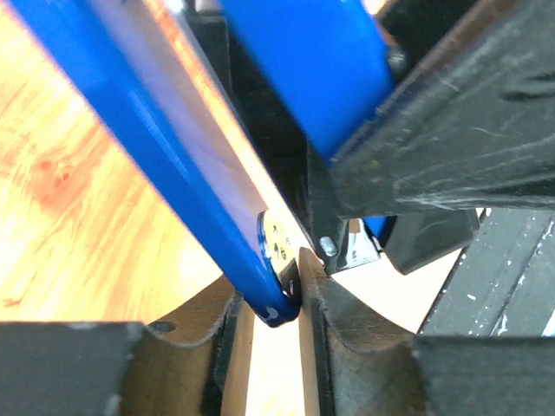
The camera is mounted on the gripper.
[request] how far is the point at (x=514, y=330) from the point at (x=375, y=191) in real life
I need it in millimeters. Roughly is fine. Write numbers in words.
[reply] three hundred twenty-three millimetres
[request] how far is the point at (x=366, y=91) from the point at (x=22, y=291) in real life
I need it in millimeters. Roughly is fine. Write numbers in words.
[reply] two hundred twenty-one millimetres
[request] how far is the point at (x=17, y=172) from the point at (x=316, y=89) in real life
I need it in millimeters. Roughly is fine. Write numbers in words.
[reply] one hundred ninety-eight millimetres
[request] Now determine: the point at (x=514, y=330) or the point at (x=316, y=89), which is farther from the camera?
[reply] the point at (x=514, y=330)
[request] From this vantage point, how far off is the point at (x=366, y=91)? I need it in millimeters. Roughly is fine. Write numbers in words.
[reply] seventy millimetres
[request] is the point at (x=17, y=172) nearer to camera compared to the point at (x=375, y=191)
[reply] no
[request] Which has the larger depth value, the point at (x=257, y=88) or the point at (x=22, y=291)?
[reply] the point at (x=22, y=291)
